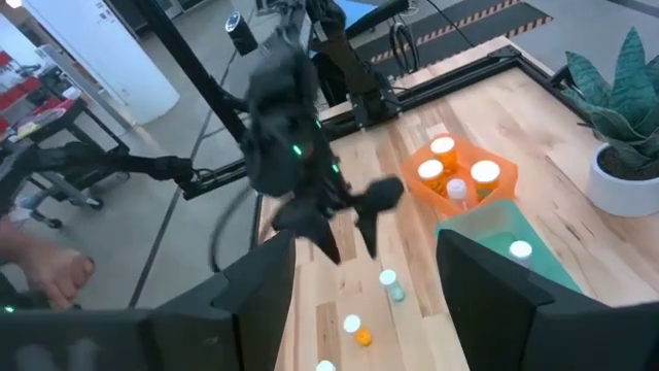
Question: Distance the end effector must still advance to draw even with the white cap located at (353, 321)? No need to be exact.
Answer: 29 cm

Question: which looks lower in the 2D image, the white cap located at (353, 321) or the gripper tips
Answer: the white cap located at (353, 321)

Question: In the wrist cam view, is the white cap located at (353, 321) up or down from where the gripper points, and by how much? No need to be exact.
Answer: down by 30 cm

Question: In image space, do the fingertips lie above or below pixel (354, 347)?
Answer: above

